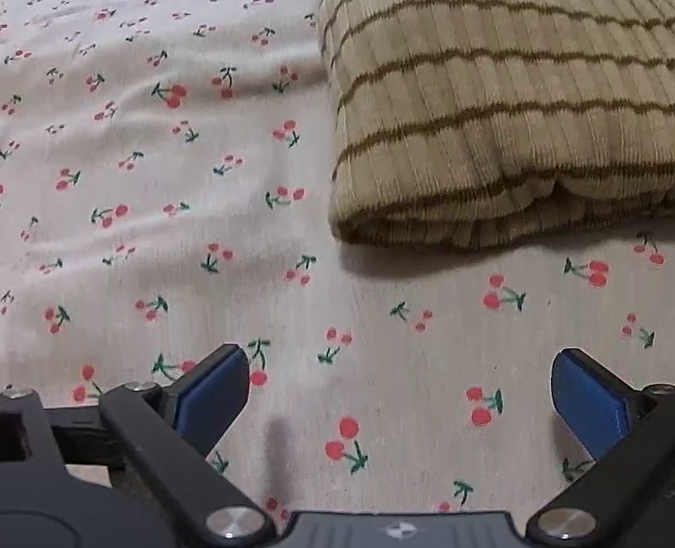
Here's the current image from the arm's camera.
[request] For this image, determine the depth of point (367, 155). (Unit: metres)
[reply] 0.19 m
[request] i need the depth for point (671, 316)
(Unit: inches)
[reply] 7 in
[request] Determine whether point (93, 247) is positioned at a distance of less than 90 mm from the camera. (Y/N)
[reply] N
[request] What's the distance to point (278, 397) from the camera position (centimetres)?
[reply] 18 cm
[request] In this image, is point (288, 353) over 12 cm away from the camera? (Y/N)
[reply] Y
